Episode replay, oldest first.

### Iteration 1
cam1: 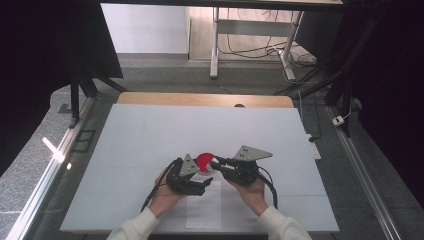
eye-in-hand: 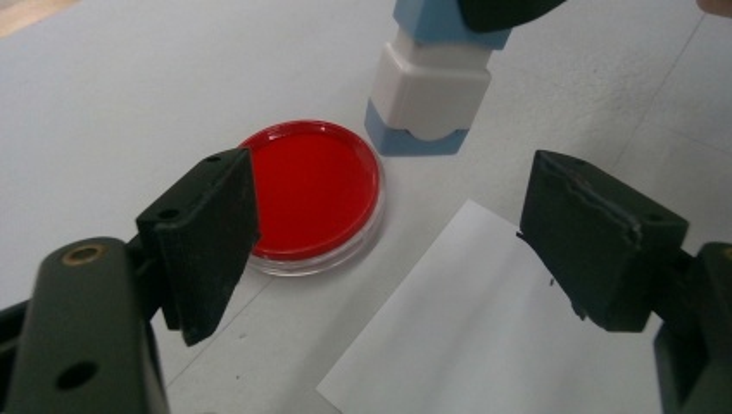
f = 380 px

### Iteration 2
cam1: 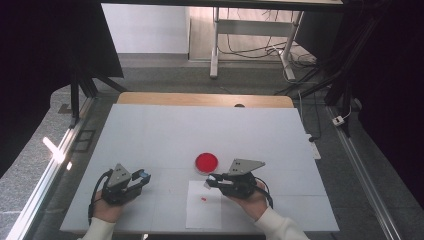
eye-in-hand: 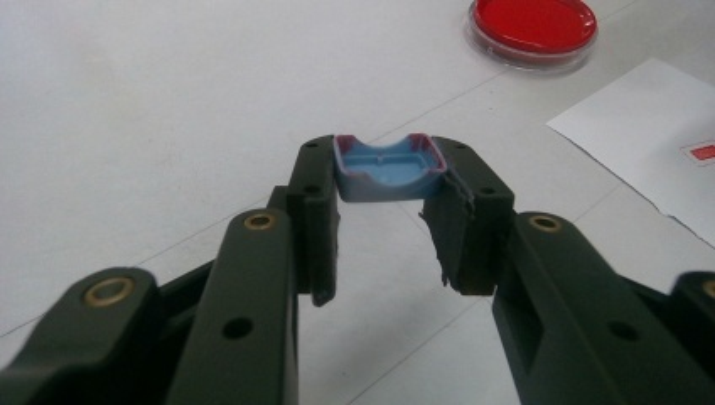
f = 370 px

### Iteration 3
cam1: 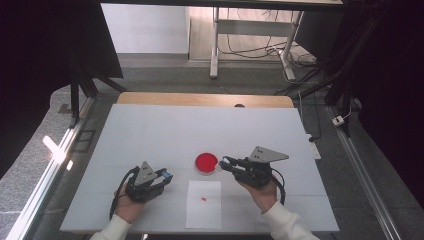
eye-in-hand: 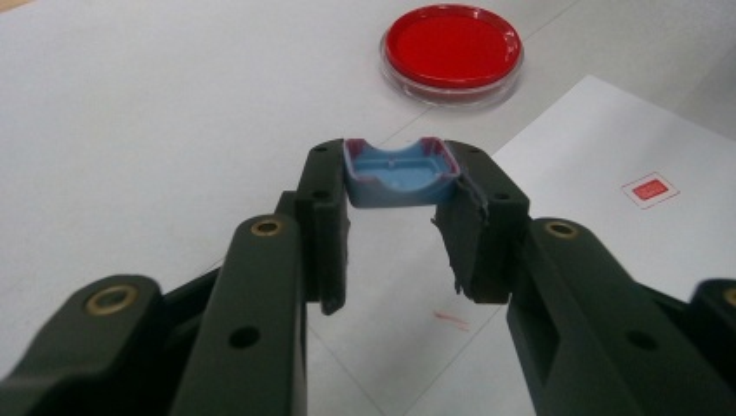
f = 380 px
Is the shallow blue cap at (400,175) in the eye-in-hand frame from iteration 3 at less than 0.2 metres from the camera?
yes
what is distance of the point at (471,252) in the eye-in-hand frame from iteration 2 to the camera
around 0.080 metres
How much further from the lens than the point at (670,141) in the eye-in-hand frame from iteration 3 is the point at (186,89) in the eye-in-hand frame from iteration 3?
around 0.037 metres
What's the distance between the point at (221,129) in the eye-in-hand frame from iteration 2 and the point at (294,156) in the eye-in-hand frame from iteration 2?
around 0.045 metres
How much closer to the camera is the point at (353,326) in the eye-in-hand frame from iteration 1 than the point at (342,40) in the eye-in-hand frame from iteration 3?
0.094 metres
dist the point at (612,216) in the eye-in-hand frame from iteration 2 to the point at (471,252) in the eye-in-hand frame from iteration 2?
around 0.126 metres
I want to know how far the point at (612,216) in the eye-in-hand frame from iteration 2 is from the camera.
around 0.166 metres
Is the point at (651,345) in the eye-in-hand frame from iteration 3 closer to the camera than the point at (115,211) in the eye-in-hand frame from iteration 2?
yes
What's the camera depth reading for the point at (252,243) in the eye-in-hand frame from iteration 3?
around 0.070 metres
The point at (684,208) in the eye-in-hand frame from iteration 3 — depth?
around 0.162 metres
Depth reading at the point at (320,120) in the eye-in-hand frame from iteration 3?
around 0.202 metres
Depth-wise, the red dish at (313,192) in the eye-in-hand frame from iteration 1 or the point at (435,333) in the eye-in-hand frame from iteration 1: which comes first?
the point at (435,333) in the eye-in-hand frame from iteration 1
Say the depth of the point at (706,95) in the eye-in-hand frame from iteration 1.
around 0.207 metres
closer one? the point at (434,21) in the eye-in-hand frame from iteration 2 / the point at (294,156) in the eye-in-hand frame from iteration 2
the point at (294,156) in the eye-in-hand frame from iteration 2
